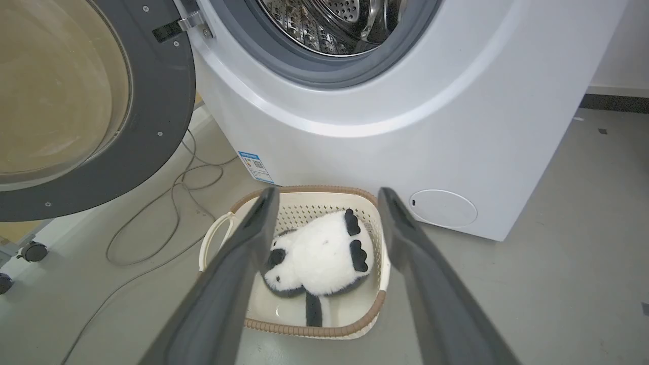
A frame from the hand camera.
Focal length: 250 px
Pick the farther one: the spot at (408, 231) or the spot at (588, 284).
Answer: The spot at (588, 284).
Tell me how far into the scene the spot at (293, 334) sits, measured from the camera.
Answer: 32.1 cm.
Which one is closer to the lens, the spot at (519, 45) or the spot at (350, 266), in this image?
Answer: The spot at (519, 45).
